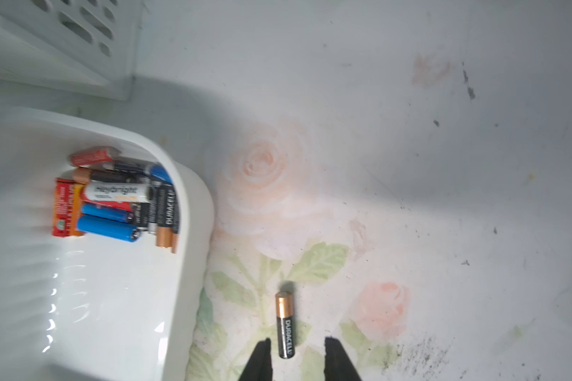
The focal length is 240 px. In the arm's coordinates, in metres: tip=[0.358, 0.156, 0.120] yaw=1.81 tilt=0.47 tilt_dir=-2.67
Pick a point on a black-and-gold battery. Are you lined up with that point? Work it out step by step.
Black-and-gold battery: pixel (282, 298)
Going straight down, the gripper lands at: (305, 274)
Gap right in the picture ~ -0.018 m
Gap up in the picture ~ -0.015 m
Picture right, in the arm's axes = (cos(yaw), sin(yaw)) = (cos(1.81), sin(1.81)) = (-0.237, 0.972)
Picture up, in the arm's axes = (-sin(yaw), cos(yaw)) = (-0.972, -0.237)
Move = gap right * picture right + gap up * picture up = -0.018 * (-0.237, 0.972) + (-0.015) * (-0.972, -0.237) = (0.019, -0.014) m
Goal = tip + move = (0.358, 0.156) + (0.019, -0.014) = (0.377, 0.142) m
Length of the move = sqrt(0.019**2 + (-0.014)**2) = 0.024 m
Lined up (within 0.02 m)? 0.024 >= 0.02, so no
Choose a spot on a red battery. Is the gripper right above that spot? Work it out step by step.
Red battery: pixel (63, 184)
Going straight down, the gripper lands at: (305, 274)
Gap right in the picture ~ -0.208 m
Gap up in the picture ~ 0.069 m
Picture right, in the arm's axes = (cos(yaw), sin(yaw)) = (cos(1.81), sin(1.81)) = (-0.237, 0.972)
Picture up, in the arm's axes = (-sin(yaw), cos(yaw)) = (-0.972, -0.237)
Move = gap right * picture right + gap up * picture up = -0.208 * (-0.237, 0.972) + 0.069 * (-0.972, -0.237) = (-0.018, -0.219) m
Goal = tip + move = (0.358, 0.156) + (-0.018, -0.219) = (0.340, -0.063) m
Length of the move = sqrt((-0.018)**2 + (-0.219)**2) = 0.220 m
Lined up (within 0.02 m)? 0.220 >= 0.02, so no
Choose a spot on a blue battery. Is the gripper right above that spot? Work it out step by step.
Blue battery: pixel (91, 224)
Going straight down, the gripper lands at: (305, 274)
Gap right in the picture ~ -0.182 m
Gap up in the picture ~ 0.037 m
Picture right, in the arm's axes = (cos(yaw), sin(yaw)) = (cos(1.81), sin(1.81)) = (-0.237, 0.972)
Picture up, in the arm's axes = (-sin(yaw), cos(yaw)) = (-0.972, -0.237)
Move = gap right * picture right + gap up * picture up = -0.182 * (-0.237, 0.972) + 0.037 * (-0.972, -0.237) = (0.007, -0.186) m
Goal = tip + move = (0.358, 0.156) + (0.007, -0.186) = (0.365, -0.030) m
Length of the move = sqrt(0.007**2 + (-0.186)**2) = 0.186 m
Lined up (within 0.02 m)? 0.186 >= 0.02, so no
